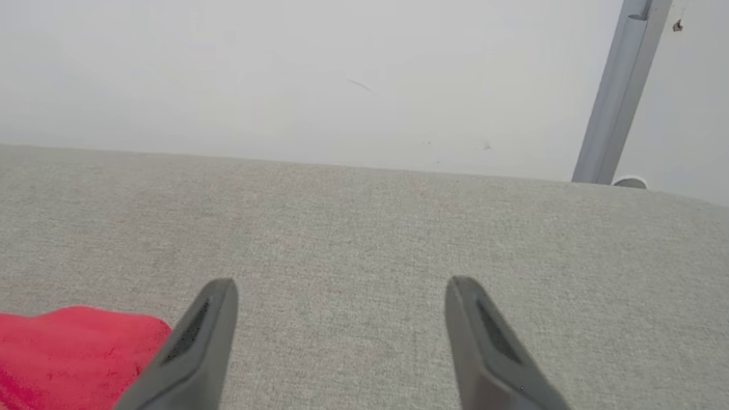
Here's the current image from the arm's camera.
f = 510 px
In terms of distance to the camera, between the spot at (709, 193) and the spot at (515, 291) the larger belongs to the spot at (709, 193).
In terms of distance to the camera, between the spot at (501, 24) and the spot at (522, 198) the larger belongs to the spot at (501, 24).
In terms of distance to the camera, between the spot at (446, 154) and the spot at (696, 294) the larger belongs to the spot at (446, 154).
Taking depth into account, the spot at (696, 294) and the spot at (709, 193) are 42.7 cm apart.
